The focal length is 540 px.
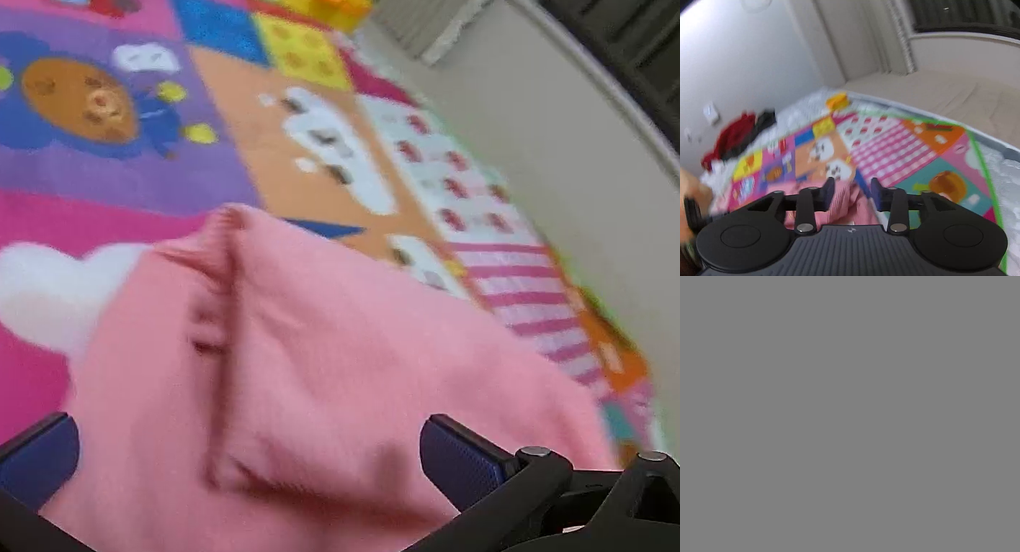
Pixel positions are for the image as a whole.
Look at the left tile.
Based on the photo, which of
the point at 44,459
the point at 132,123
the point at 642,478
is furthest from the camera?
the point at 132,123

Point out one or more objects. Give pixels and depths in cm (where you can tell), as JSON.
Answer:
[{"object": "patchwork mat", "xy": [73, 29], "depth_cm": 31.7}, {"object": "pink garment", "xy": [318, 375]}]

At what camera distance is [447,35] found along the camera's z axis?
4.736ft

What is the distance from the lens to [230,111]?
0.37 m

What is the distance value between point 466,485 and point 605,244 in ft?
4.79

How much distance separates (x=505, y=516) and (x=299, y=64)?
0.49 metres

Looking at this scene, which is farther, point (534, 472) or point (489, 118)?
point (489, 118)

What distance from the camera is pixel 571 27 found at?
1.34 m

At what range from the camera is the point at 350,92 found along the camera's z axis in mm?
523

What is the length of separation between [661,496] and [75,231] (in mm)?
234

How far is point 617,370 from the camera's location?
55.5 cm

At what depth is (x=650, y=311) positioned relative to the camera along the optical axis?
4.383 feet

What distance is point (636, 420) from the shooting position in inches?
20.34

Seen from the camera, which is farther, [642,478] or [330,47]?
[330,47]

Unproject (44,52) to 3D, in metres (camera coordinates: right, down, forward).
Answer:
(-0.179, -0.143, 0.281)

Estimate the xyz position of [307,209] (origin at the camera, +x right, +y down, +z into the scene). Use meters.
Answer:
(-0.020, -0.043, 0.350)

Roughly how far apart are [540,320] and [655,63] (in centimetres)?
131.0

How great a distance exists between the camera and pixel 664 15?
1.26m
